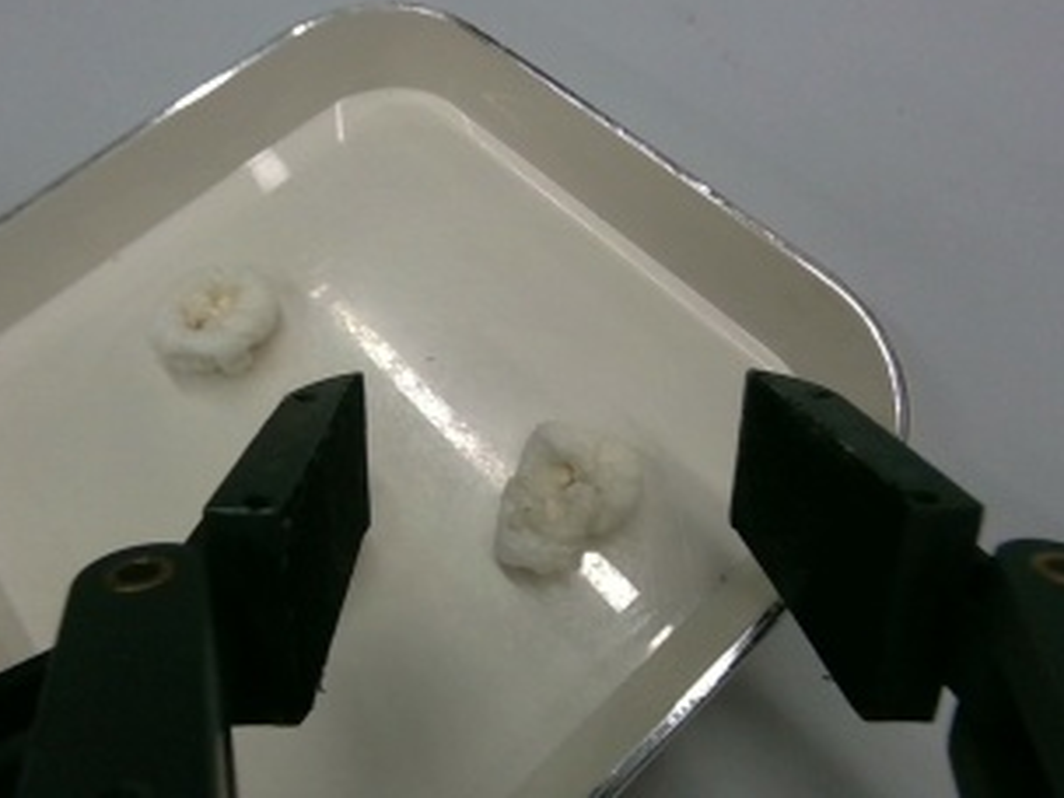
depth at the tray at (x=502, y=264): 0.152 meters.
3D distance between the food at (x=568, y=498) and the tray at (x=502, y=264): 0.052 meters.
object width the food at (x=568, y=498): 0.019 meters.
the food at (x=568, y=498) depth estimate: 0.124 meters.
